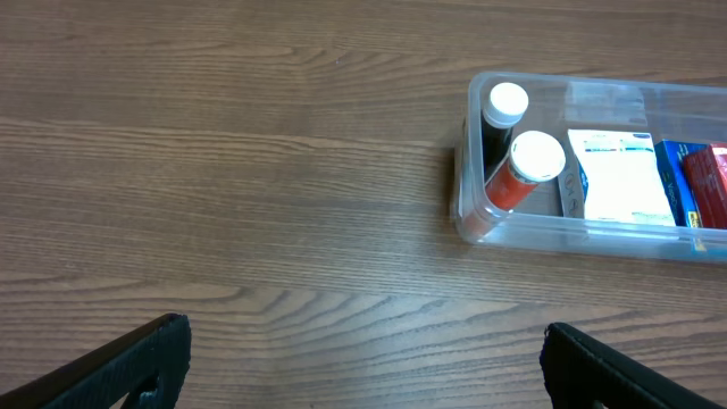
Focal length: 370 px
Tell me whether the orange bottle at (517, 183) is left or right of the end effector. From what I can see, right.
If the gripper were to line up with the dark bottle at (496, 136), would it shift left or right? Confirmed: right.
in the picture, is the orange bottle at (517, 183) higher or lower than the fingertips In the picture, the orange bottle at (517, 183) appears higher than the fingertips.
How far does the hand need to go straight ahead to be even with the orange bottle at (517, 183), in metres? Approx. 0.156 metres.
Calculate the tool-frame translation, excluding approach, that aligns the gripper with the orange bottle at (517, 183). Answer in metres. Move the gripper 0.102 metres right and 0.023 metres down.
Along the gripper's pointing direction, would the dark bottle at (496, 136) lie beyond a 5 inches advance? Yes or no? yes
